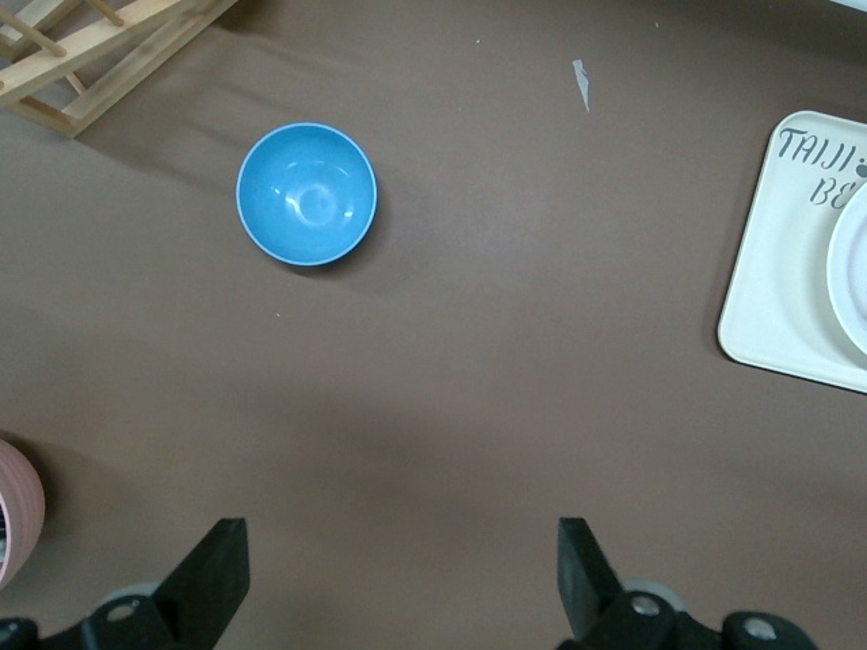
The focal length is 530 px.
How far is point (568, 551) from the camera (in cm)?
13.6
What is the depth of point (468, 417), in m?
0.56
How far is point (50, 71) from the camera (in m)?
0.47
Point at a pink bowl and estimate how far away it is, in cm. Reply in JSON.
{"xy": [22, 497], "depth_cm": 50.0}
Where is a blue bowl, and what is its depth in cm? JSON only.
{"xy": [305, 192], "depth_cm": 53.6}
